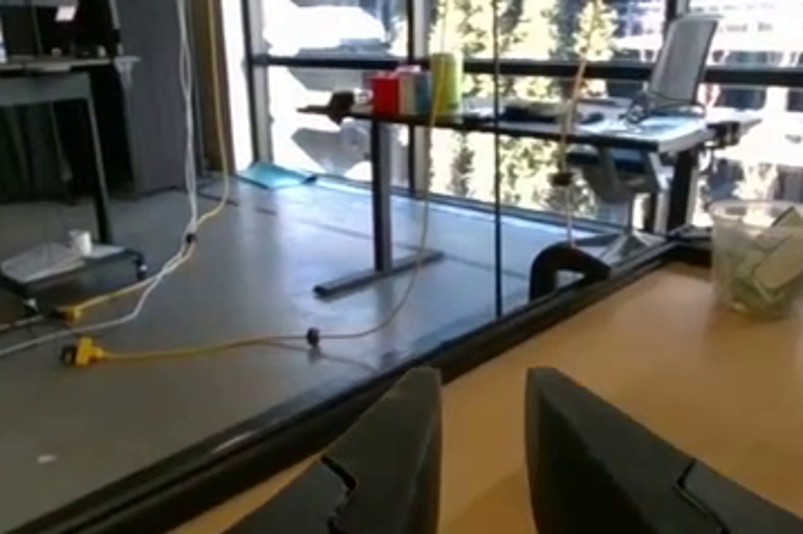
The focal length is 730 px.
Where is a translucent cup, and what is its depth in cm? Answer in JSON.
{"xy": [768, 234], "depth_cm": 62.0}
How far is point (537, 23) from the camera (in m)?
3.396
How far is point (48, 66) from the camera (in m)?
2.676
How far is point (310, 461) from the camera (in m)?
0.445
